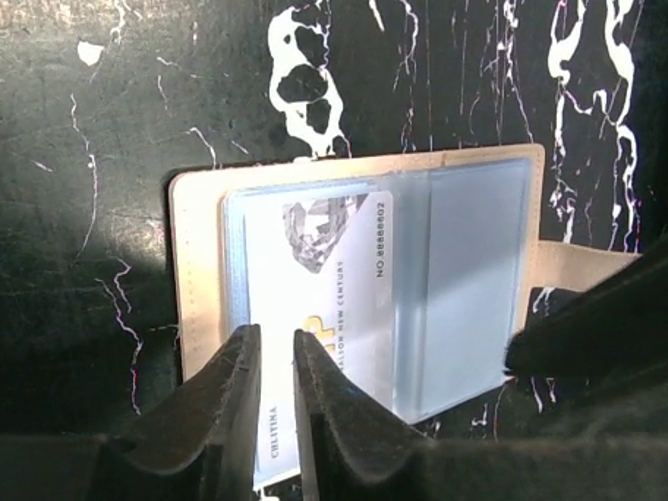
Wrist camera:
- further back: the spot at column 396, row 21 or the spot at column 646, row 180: the spot at column 646, row 180
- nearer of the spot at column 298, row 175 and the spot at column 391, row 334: the spot at column 298, row 175
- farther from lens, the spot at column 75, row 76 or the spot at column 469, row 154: the spot at column 469, row 154
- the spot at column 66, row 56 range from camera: 13.1 cm
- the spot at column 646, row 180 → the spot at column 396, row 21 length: 18.7 cm
